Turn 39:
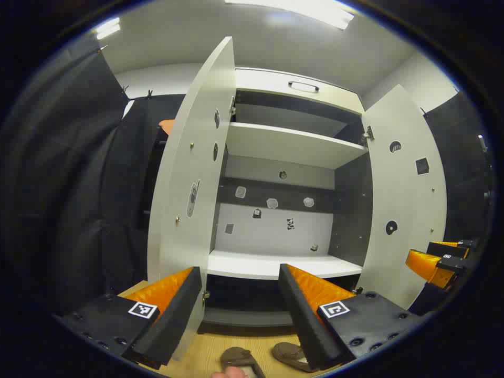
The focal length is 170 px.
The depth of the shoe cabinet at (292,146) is 62.4cm.
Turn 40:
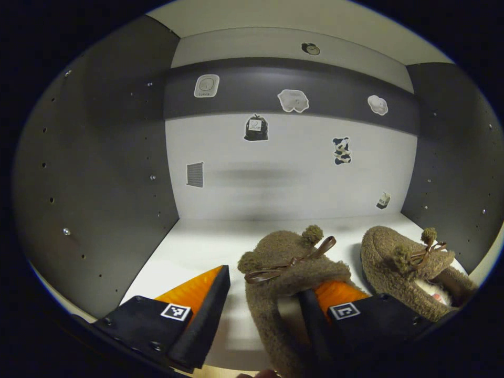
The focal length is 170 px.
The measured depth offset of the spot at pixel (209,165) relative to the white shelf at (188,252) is 4.7cm.
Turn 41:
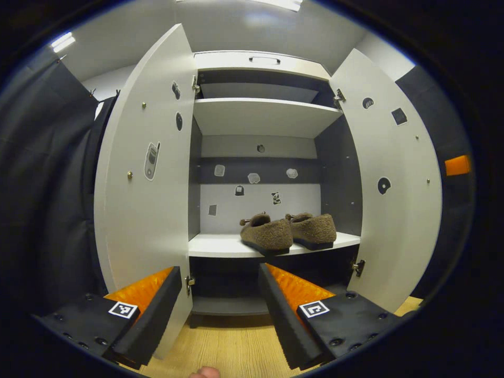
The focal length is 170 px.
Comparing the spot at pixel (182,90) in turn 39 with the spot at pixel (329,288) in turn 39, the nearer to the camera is the spot at pixel (329,288) in turn 39.
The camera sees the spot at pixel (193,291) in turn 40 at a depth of 9.0cm.
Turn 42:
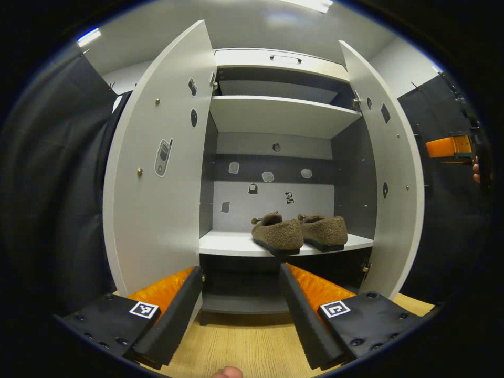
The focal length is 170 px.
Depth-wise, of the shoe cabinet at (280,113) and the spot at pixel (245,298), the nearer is the spot at pixel (245,298).
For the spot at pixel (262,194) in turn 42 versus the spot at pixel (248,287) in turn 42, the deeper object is the spot at pixel (262,194) in turn 42.
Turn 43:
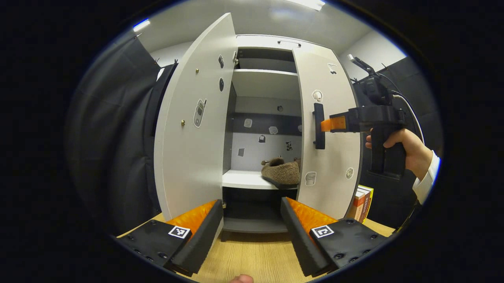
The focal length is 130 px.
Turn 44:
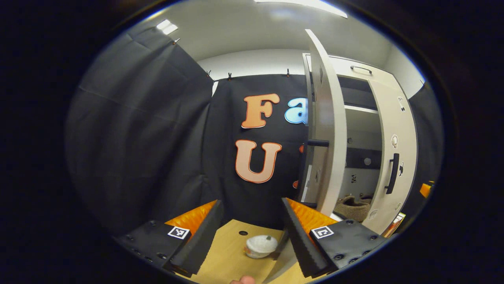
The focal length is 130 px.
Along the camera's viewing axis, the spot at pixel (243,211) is 86.7cm out.
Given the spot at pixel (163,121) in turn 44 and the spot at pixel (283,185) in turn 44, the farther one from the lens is the spot at pixel (283,185) in turn 44.
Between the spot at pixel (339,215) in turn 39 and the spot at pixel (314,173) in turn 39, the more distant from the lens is the spot at pixel (314,173) in turn 39.
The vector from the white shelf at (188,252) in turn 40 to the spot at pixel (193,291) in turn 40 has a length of 14.8cm.
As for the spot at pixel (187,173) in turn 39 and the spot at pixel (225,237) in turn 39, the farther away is the spot at pixel (225,237) in turn 39.
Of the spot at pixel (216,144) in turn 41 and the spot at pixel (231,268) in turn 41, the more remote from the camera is the spot at pixel (216,144) in turn 41.
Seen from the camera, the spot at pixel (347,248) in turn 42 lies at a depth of 35.6cm.
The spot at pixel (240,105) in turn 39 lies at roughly 63.7cm from the camera.
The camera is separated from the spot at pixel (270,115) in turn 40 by 23.5cm.
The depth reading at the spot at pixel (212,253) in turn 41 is 35.4cm.
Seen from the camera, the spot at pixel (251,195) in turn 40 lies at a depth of 29.0cm.
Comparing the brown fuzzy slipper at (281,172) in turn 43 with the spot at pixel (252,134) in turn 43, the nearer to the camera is the brown fuzzy slipper at (281,172) in turn 43.
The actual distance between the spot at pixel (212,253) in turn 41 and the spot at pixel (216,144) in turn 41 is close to 49.2cm.
